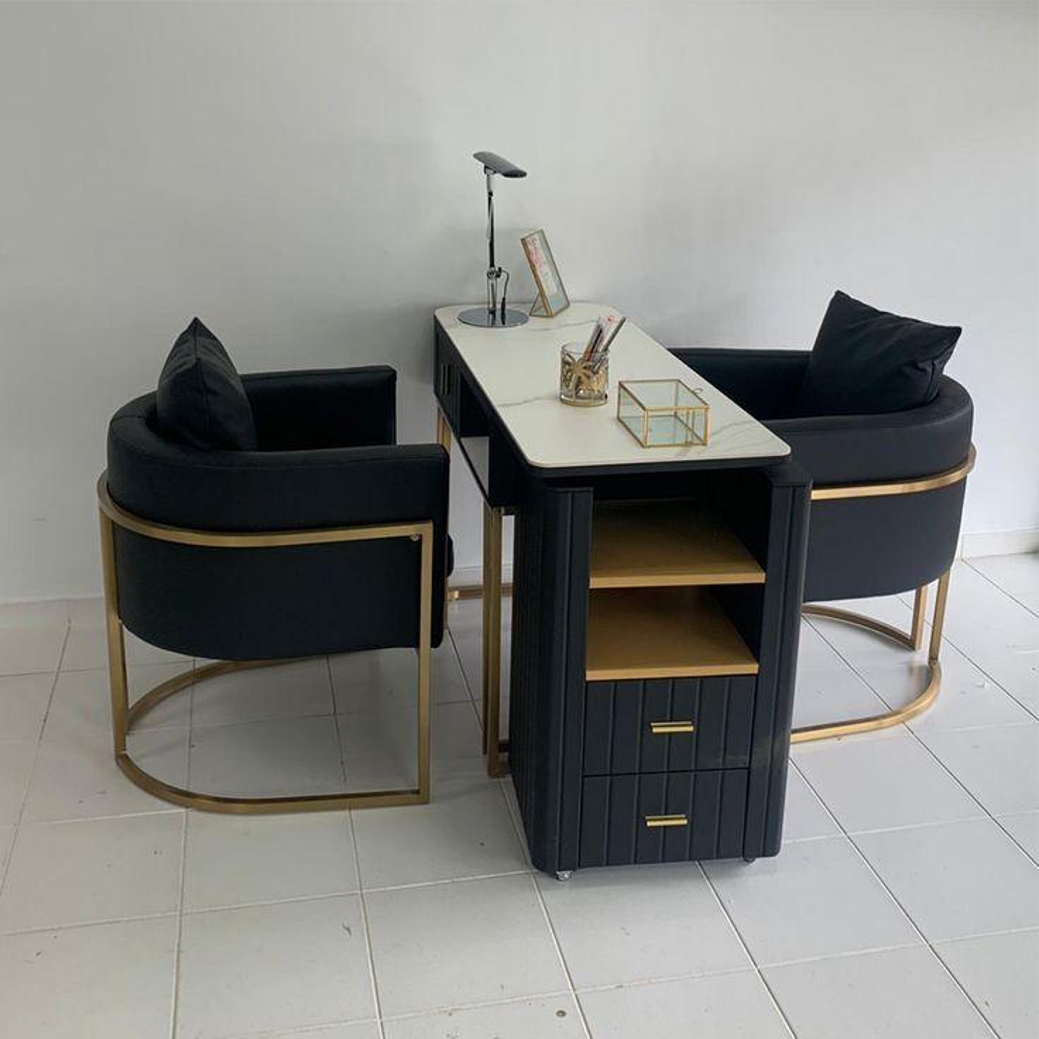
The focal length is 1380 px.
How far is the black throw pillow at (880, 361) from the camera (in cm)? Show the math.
Edges: (810, 351), (938, 389)
Real span ≈ 28.2 cm
Span in pixels = √((938 - 810)² + (389 - 351)²) = 134 px
Distance = focal length · real span / span in pixels = 1380 · 28.2 / 134 = 290.4 cm
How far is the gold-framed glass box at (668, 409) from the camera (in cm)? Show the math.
Edges: (616, 413), (709, 413)
Real span ≈ 16.3 cm
Span in pixels = 709 - 616 = 93 px
Distance = focal length · real span / span in pixels = 1380 · 16.3 / 93 = 241.9 cm
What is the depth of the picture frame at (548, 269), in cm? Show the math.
Edges: (539, 229), (551, 318)
Real span ≈ 21.0 cm
Span in pixels = √((551 - 539)² + (318 - 229)²) = 90 px
Distance = focal length · real span / span in pixels = 1380 · 21.0 / 90 = 322.0 cm
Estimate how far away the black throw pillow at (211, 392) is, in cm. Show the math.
Edges: (197, 317), (197, 448)
Real span ≈ 23.2 cm
Span in pixels = 448 - 317 = 131 px
Distance = focal length · real span / span in pixels = 1380 · 23.2 / 131 = 244.4 cm
